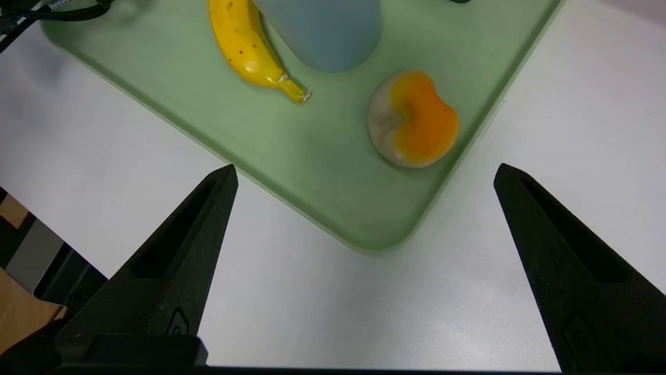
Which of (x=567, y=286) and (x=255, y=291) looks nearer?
(x=567, y=286)

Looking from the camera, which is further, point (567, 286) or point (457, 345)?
point (457, 345)

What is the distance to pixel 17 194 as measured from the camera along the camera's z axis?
0.306 m

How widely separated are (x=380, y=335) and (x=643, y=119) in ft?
0.724

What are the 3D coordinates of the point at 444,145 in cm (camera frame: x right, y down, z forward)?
(6.5, -2.6, 20.1)

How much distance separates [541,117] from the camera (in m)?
0.223

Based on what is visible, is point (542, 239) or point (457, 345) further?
point (457, 345)

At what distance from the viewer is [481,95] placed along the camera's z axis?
0.230 metres

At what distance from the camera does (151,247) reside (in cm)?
7.6

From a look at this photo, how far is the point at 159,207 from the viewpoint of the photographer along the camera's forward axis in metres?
0.276

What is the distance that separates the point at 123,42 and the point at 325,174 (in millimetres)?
217

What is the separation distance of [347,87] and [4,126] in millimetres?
327

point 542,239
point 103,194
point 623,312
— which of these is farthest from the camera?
point 103,194

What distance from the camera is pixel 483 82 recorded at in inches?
9.05

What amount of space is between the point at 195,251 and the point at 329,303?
0.179 metres

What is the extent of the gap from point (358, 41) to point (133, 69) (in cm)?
20.2

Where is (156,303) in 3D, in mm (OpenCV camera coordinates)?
(-33, 21, 63)

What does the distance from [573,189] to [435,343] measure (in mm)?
136

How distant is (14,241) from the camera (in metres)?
0.429

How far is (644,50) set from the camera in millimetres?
214

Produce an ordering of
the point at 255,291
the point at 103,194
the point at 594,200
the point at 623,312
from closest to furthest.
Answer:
the point at 623,312, the point at 594,200, the point at 255,291, the point at 103,194

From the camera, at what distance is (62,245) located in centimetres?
41.4

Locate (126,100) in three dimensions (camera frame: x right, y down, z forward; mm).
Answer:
(-181, -77, 289)
